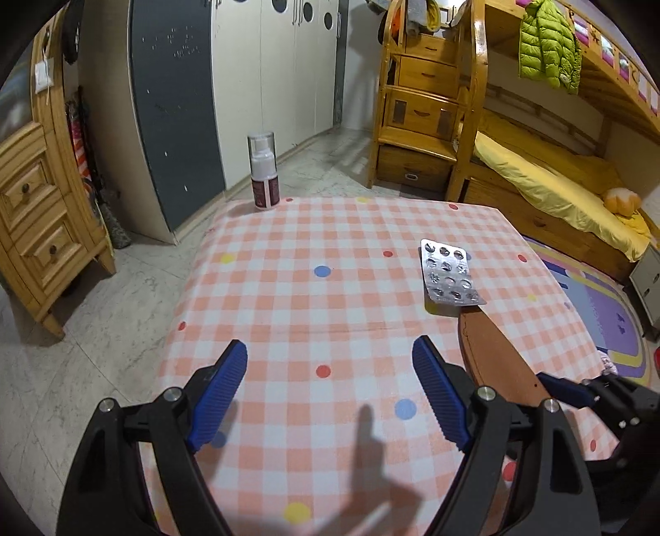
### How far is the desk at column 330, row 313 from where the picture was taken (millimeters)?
197 millimeters

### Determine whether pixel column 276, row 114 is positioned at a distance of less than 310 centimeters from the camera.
Yes

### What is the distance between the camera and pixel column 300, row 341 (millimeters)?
179 millimeters

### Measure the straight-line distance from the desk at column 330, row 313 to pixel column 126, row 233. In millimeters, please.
1203 millimeters

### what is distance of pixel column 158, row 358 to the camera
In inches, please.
22.7 inches

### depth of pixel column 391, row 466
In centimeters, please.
11.7 centimeters

